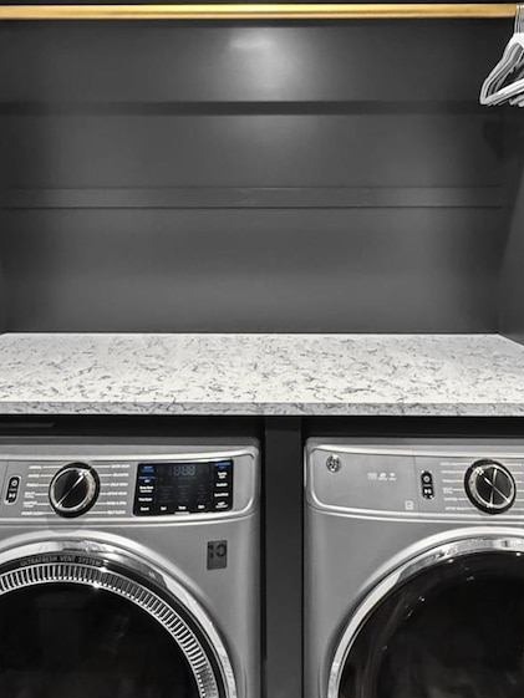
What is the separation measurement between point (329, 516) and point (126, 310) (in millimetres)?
1147

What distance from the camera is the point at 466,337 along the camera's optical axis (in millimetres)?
2208

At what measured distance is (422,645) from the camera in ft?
4.34

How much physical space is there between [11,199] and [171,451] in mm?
1206

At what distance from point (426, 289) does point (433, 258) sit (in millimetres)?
92

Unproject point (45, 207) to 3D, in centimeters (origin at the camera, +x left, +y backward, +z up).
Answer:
(64, -227, 42)

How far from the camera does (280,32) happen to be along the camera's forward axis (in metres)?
2.21

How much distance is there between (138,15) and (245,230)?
686 millimetres

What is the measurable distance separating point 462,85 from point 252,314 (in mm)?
890

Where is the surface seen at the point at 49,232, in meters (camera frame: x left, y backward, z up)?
(0.63, -2.27, 0.34)

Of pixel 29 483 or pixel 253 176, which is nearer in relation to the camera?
pixel 29 483

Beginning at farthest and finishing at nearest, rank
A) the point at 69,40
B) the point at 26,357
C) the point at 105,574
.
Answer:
the point at 69,40, the point at 26,357, the point at 105,574

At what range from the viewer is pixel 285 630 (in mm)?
1456

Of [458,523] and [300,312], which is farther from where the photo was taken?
[300,312]

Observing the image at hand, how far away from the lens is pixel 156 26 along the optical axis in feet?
7.31

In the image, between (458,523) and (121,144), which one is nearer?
(458,523)

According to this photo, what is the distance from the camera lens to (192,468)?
1387 millimetres

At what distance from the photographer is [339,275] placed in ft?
7.45

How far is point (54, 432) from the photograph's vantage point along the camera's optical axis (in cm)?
150

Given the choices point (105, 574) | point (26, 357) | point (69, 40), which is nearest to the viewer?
point (105, 574)

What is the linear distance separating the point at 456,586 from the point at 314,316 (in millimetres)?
1099

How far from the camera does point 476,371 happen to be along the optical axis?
1652 millimetres

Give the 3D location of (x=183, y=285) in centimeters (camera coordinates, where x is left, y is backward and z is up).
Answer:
(23, -227, 19)
